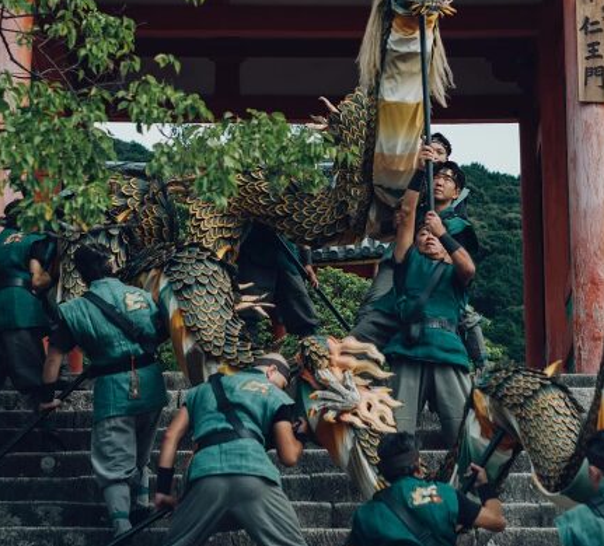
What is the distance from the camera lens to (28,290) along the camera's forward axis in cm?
1108

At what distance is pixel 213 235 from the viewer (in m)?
10.8

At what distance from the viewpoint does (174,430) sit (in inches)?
364

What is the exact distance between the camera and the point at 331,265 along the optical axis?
44.1ft

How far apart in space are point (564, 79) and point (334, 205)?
6.41 m

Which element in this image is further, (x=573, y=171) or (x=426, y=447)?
(x=573, y=171)

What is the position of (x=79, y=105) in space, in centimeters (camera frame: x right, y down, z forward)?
(-111, -83, 943)

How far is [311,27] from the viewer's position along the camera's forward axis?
1733 centimetres

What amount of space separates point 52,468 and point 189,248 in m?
1.45

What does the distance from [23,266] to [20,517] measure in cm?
159

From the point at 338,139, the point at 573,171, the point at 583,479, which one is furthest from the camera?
the point at 573,171

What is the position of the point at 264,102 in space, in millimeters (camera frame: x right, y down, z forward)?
(-376, -1690, 18802)

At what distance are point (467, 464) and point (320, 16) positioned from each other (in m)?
8.85

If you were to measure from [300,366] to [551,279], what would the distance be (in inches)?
287

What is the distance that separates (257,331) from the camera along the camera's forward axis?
11.0 metres

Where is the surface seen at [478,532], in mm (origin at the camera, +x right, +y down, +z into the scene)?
(906, 1333, 9779)

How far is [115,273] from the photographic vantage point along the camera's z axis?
1098 centimetres

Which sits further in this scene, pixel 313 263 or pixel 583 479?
pixel 313 263

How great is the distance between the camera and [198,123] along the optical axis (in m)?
9.69

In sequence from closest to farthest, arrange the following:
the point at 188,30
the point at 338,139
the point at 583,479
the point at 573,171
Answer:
the point at 583,479
the point at 338,139
the point at 573,171
the point at 188,30

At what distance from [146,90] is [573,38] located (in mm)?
5473

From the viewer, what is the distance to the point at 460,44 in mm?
18075

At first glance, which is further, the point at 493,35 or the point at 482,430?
the point at 493,35
